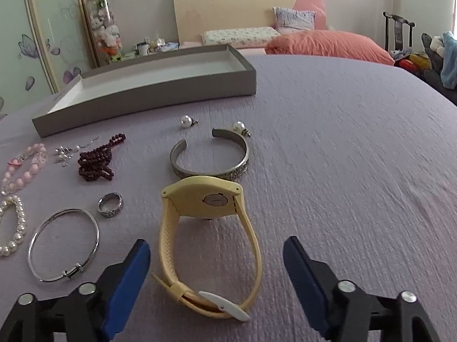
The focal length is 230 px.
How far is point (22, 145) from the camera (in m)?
0.271
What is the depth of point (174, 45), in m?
1.819
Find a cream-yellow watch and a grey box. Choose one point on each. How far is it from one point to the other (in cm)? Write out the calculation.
Cream-yellow watch: pixel (206, 197), depth ~ 12.7 cm
Grey box: pixel (225, 74), depth ~ 25.8 cm
Gap in the image plane ~ 13.9 cm
Depth gap = 25.8 - 12.7 = 13.1 cm
Distance = sqrt(gap in the image plane**2 + depth gap**2) = sqrt(13.9**2 + 13.1**2) = 19.1 cm
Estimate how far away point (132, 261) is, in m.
0.090
